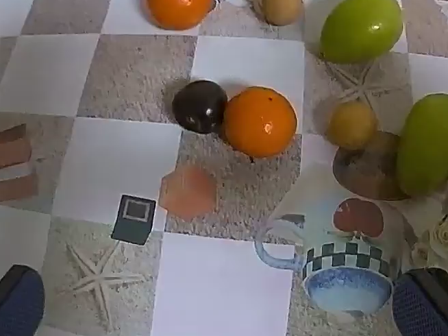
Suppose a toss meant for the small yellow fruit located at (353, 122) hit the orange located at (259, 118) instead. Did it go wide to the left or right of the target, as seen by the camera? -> Left
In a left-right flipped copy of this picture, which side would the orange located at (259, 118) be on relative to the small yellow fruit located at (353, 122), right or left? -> Right
